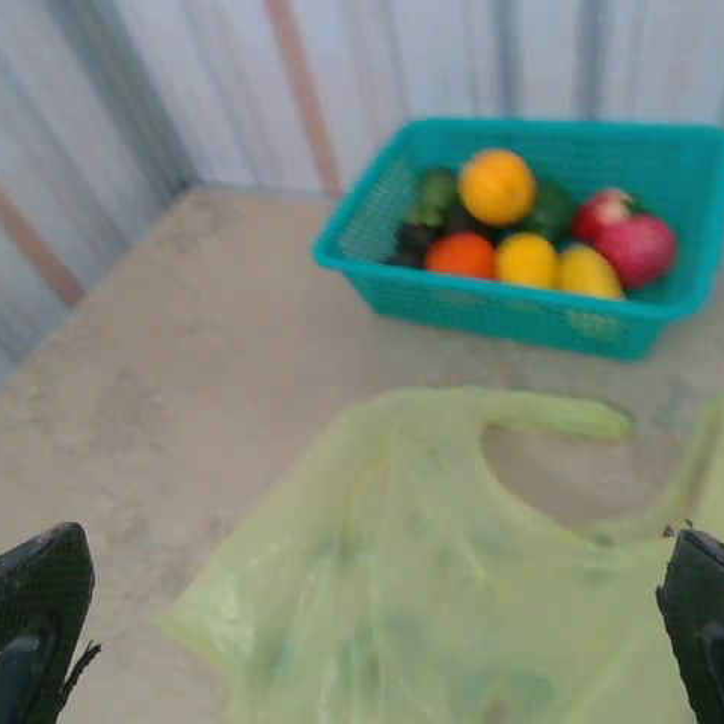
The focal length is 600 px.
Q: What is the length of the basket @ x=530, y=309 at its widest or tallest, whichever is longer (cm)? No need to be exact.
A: Probably 35 cm.
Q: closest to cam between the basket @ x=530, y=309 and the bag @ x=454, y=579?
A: That would be the bag.
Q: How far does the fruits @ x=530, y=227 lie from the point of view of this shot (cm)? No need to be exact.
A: It's roughly 61 cm from the lens.
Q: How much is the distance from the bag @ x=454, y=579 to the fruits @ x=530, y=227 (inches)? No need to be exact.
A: Roughly 14 in in a straight line.
